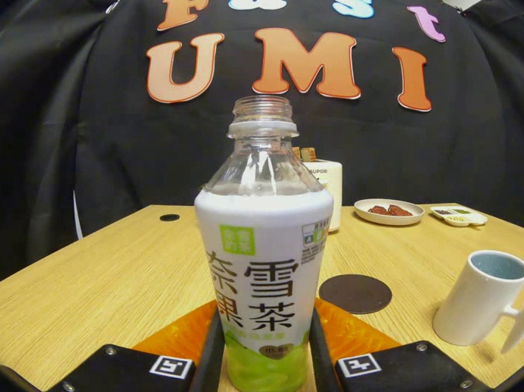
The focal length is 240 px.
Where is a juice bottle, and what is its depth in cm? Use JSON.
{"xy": [263, 249], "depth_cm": 8.1}
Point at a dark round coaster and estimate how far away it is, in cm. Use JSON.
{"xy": [355, 293], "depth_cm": 24.2}
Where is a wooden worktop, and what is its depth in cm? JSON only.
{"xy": [99, 285], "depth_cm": 24.1}
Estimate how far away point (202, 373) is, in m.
0.065
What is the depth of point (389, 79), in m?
0.651
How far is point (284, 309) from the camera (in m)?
0.091
